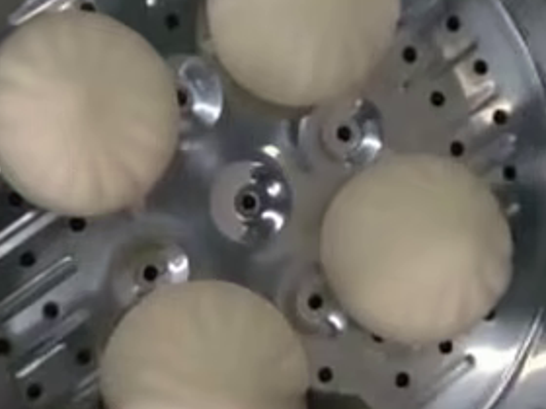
How far from the camera would you say point (252,279) is? I need it in m. Round it.
Answer:
0.27
How far from the camera would you say point (32,170) is? I need it in m. Round it.
Answer:
0.22
How far from the camera would you say point (184,234) is? I need it in m. Round it.
Answer:
0.27
How far from the camera would you say point (418,240) is? I need it in m. Round it.
Answer:
0.23
